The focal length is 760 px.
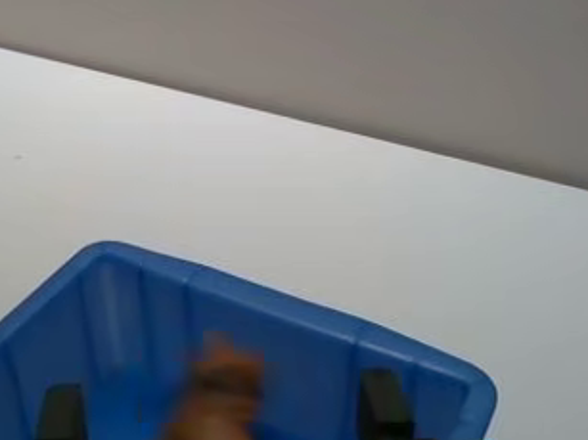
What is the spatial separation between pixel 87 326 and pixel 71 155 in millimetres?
226

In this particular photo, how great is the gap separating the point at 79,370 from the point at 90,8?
1.245ft

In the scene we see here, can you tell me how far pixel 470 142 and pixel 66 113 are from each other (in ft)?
0.983

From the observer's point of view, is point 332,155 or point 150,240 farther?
point 332,155

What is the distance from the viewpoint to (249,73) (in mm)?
580

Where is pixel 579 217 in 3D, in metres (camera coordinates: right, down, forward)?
(0.170, -0.002, 0.478)

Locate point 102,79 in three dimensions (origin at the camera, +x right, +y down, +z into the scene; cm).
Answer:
(-16.1, -11.8, 61.8)

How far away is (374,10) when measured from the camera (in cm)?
51.1

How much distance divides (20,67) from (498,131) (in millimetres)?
396

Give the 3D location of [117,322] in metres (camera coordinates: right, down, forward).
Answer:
(-0.081, 0.047, 0.340)

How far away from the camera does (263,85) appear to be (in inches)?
22.83

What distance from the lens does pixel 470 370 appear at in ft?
0.913

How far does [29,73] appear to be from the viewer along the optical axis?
0.625 metres

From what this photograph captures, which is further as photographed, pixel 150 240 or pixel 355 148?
pixel 355 148

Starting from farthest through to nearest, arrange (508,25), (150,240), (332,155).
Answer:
(332,155) > (508,25) > (150,240)

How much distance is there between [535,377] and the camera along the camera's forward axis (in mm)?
374

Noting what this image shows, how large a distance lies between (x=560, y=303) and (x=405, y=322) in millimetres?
84

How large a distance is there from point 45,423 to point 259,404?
0.585 ft

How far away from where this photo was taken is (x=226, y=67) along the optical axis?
0.586 metres

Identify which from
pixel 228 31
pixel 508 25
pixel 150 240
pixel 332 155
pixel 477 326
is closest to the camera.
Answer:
pixel 477 326

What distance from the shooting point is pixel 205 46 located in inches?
22.98

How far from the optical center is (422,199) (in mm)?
490

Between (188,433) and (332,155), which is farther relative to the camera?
(332,155)
